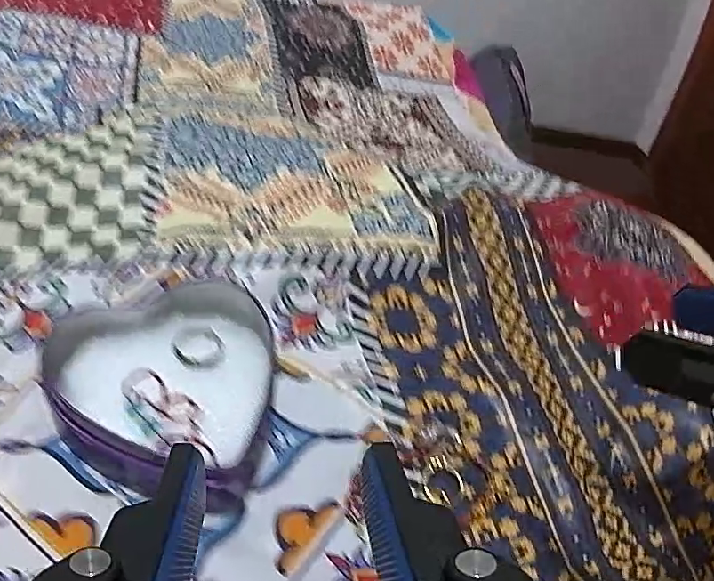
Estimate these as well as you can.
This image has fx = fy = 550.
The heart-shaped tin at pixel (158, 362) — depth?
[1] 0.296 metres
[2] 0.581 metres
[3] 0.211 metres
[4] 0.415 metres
3
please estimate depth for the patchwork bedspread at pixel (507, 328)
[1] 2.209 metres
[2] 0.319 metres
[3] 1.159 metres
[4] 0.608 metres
2
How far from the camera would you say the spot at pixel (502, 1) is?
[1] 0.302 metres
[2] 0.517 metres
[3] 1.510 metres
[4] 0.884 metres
3
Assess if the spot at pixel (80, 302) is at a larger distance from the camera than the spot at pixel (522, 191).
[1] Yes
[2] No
2
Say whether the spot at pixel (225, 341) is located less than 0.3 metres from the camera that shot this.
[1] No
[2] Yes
2
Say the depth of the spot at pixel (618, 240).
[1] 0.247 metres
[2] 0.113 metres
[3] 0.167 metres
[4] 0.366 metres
4
